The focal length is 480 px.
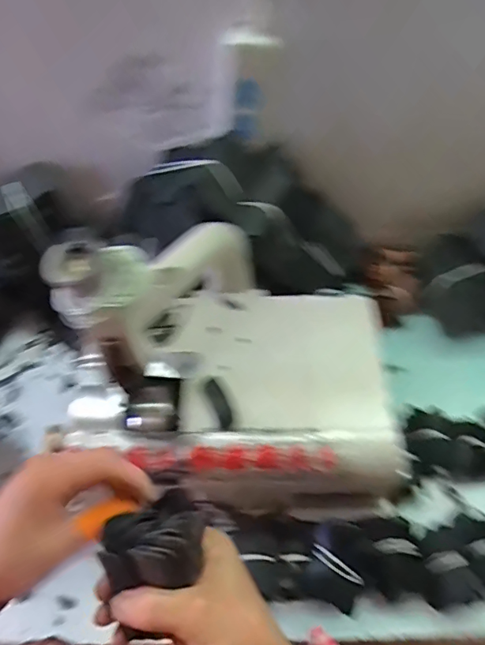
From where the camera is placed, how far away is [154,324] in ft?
1.848

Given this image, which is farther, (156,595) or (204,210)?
(204,210)

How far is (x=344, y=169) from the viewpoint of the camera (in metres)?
0.637

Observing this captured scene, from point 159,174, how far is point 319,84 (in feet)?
0.680

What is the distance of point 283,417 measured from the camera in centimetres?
52.2

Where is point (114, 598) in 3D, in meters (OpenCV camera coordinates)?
(-0.077, 0.166, 0.293)

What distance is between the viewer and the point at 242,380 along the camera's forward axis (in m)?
0.533

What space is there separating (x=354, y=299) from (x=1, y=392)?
1.606 feet

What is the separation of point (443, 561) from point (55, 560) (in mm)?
415

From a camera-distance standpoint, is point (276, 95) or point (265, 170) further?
point (265, 170)

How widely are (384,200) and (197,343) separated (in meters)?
0.350

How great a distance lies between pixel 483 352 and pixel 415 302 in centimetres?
11.7

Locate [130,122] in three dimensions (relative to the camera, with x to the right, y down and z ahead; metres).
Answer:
(-0.134, -0.239, 0.576)

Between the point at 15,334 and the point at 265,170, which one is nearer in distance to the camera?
the point at 265,170

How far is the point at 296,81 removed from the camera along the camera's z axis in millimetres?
516

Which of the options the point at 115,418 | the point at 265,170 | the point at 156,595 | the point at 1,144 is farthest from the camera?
the point at 1,144

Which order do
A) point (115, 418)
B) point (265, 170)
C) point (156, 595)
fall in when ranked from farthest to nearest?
point (265, 170) → point (115, 418) → point (156, 595)

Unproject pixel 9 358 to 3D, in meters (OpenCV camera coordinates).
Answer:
(-0.335, 0.051, 0.694)

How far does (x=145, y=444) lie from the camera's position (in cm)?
49.1

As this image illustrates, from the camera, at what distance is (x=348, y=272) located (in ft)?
2.445

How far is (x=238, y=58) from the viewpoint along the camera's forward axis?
1.584ft

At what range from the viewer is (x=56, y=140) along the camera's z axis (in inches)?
35.19

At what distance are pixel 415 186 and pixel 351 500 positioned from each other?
1.426 ft
